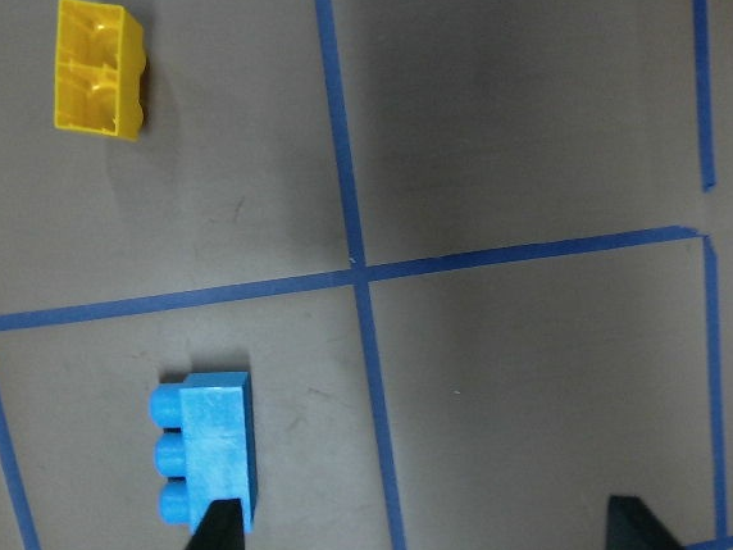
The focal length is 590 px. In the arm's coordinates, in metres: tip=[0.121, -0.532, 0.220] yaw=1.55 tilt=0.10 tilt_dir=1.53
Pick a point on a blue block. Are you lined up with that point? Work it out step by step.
Blue block: at (208, 457)
Spot straight below the gripper: (366, 338)
Gap right in the picture ≈ -0.100 m
Gap up in the picture ≈ -0.064 m
Picture right, in the arm's axes = (cos(yaw), sin(yaw)) = (cos(1.55), sin(1.55)) = (0.021, 1.000)
Picture up, in the arm's axes = (-sin(yaw), cos(yaw)) = (-1.000, 0.021)
Move = gap right × picture right + gap up × picture up = -0.100 × (0.021, 1.000) + (-0.064) × (-1.000, 0.021) = (0.062, -0.101) m
Goal = tip + move = (0.121, -0.532) + (0.062, -0.101) = (0.183, -0.633) m
Length of the move = √(0.062² + (-0.101)²) = 0.119 m
Lined up (within 0.02 m)? 0.119 ≥ 0.02, so no
